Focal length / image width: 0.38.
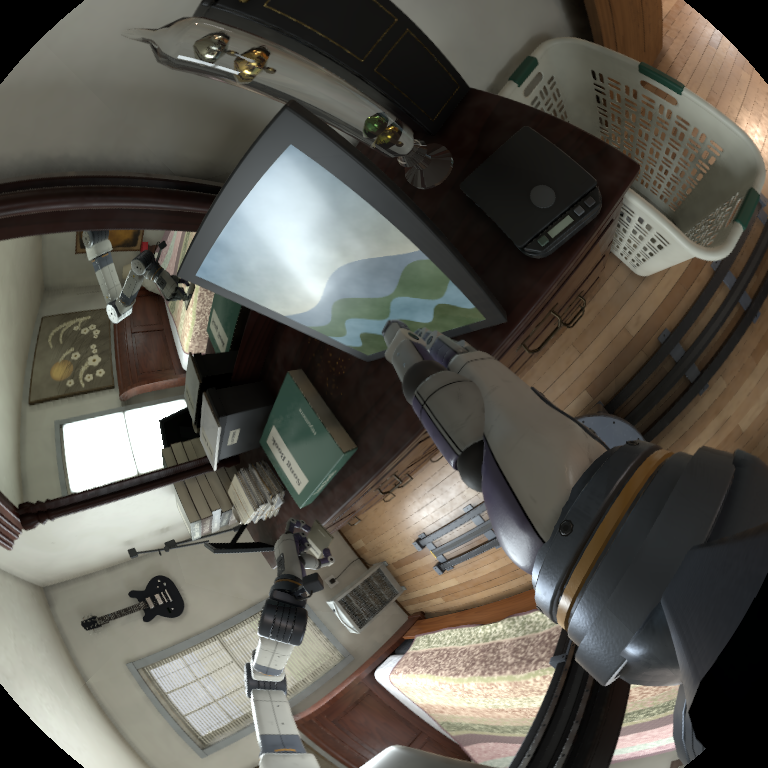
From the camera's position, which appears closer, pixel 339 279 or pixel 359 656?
pixel 339 279

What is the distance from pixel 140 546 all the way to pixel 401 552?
168.7 centimetres

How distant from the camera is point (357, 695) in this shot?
1096 mm

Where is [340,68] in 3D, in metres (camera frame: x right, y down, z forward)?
(-0.052, -0.380, 0.203)

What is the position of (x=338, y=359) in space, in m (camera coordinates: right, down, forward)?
(-0.088, -0.047, 0.562)

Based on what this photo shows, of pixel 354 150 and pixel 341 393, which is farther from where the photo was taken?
pixel 341 393

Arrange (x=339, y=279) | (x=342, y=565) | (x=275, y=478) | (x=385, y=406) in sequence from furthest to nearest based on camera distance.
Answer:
(x=342, y=565) > (x=275, y=478) > (x=385, y=406) > (x=339, y=279)

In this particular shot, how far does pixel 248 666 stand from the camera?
0.378 m

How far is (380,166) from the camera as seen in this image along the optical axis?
0.427 metres

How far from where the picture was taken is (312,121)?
12.9cm

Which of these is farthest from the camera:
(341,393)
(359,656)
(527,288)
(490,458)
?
(359,656)

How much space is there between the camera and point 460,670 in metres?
0.848

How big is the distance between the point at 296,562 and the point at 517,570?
4.602ft

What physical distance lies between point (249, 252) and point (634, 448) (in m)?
0.310

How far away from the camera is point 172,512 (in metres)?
1.093

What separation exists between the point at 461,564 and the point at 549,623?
2.455 feet

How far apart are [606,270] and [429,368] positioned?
1.206m

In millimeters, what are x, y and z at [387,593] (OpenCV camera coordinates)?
(26, 1542, 1780)

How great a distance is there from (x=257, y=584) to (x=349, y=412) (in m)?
1.783

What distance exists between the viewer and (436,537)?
1.526 metres

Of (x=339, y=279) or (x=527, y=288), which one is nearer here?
(x=339, y=279)

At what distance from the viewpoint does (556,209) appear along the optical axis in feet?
0.845

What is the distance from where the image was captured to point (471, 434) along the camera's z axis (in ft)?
0.311
